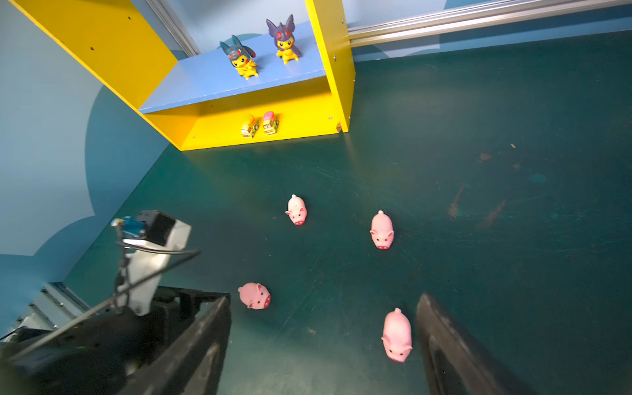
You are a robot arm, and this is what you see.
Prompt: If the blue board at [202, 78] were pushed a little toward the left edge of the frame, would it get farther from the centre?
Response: yes

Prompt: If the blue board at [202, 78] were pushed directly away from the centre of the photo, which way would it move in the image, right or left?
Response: left

